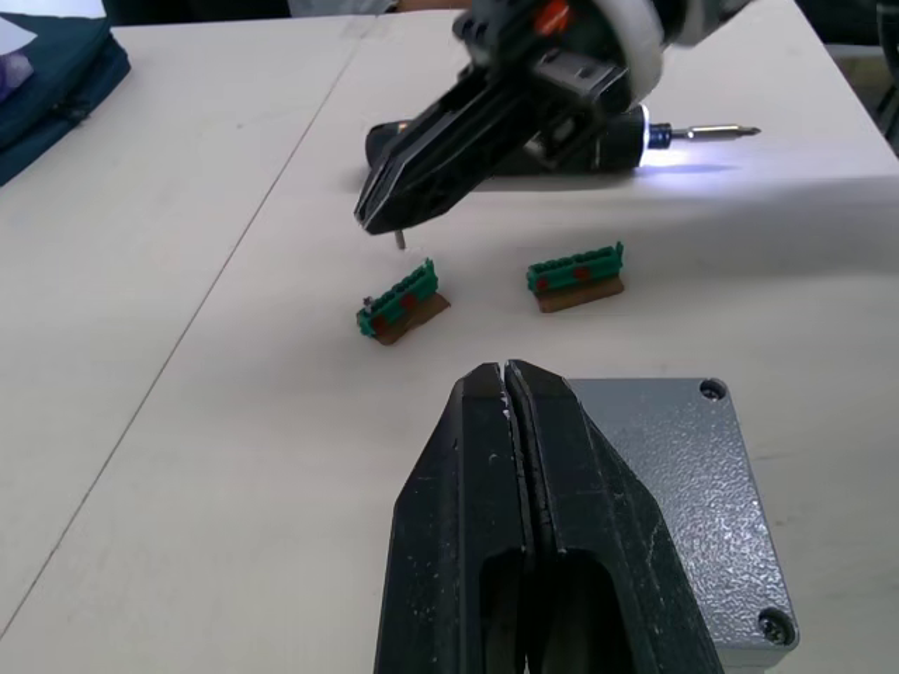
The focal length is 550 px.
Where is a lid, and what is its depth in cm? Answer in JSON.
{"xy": [674, 465], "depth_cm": 14.8}
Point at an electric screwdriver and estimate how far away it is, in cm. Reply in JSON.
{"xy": [583, 141], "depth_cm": 20.0}
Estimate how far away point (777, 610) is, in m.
0.121
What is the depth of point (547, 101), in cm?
18.7
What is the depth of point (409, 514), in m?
0.064
